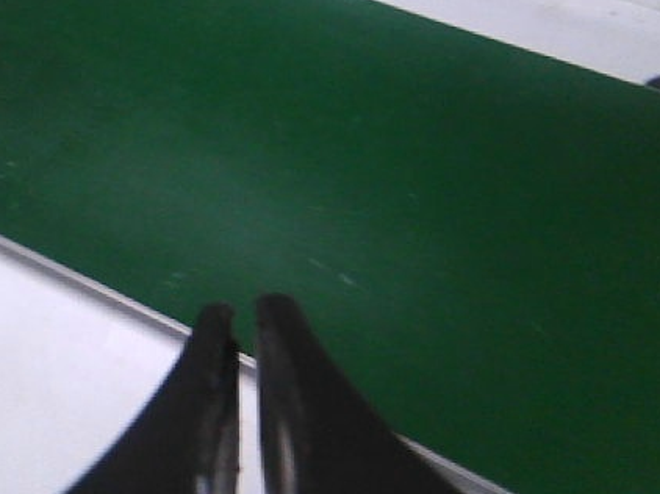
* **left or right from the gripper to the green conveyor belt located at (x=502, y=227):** Right.
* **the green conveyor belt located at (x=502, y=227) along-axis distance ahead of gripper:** 143 mm.
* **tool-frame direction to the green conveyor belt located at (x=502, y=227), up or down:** Down.
